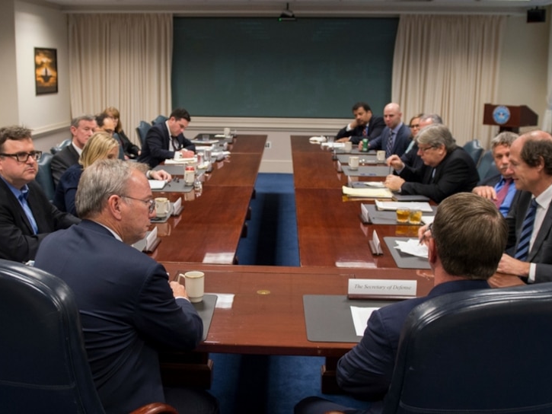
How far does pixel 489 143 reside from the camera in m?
9.22

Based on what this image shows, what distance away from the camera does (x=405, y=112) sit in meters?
9.36

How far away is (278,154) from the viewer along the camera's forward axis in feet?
32.0

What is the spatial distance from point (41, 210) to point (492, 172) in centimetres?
303

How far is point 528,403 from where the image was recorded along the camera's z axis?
129cm

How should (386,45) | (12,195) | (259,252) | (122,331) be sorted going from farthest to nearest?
1. (386,45)
2. (259,252)
3. (12,195)
4. (122,331)

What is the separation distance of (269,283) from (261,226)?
3.91 meters

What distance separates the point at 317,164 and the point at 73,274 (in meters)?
4.23

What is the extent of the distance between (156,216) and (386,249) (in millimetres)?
1234

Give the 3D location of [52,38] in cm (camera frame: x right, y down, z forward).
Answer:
(-297, -224, 870)

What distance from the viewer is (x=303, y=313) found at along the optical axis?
6.88ft

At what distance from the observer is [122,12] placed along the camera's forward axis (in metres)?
9.27

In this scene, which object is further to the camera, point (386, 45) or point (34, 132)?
point (386, 45)

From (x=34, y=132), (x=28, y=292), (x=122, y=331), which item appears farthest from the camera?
(x=34, y=132)

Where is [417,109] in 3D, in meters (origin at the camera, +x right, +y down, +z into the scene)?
(2.03, -1.39, 9.30)

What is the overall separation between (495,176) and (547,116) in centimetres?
538

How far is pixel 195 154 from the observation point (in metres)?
6.04

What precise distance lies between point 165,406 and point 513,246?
6.67ft

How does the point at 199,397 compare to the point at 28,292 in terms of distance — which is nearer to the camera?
the point at 28,292

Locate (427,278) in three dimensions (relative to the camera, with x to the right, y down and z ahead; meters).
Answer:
(0.58, 0.27, 2.47)

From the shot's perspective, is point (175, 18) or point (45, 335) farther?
point (175, 18)

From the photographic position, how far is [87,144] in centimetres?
376

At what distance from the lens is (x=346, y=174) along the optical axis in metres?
5.10
